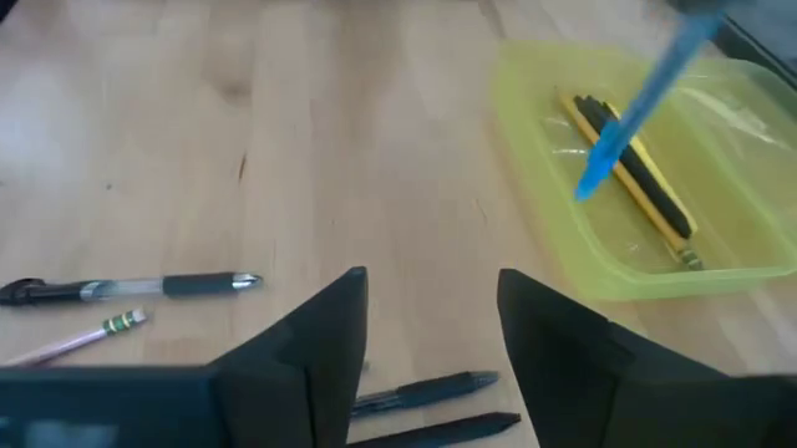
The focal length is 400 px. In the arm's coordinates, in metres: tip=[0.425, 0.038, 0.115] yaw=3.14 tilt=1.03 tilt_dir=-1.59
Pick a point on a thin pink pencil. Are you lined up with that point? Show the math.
Thin pink pencil: pixel (126, 321)
Going straight down, the gripper lands at: (411, 400)
Error right in the picture ≈ -0.152 m
Error up in the picture ≈ 0.036 m
Picture right, in the arm's axes = (cos(yaw), sin(yaw)) = (cos(3.14), sin(3.14)) = (-1.000, 0.002)
Picture up, in the arm's axes = (-sin(yaw), cos(yaw)) = (-0.002, -1.000)
Move = error right · picture right + error up · picture up = -0.152 · (-1.000, 0.002) + 0.036 · (-0.002, -1.000) = (0.152, -0.036) m
New position = tip + move = (0.425, 0.038) + (0.152, -0.036) = (0.577, 0.002) m
Length of the move = √(0.152² + (-0.036)²) = 0.156 m
Lined up (within 0.02 m)? 0.156 ≥ 0.02, so no
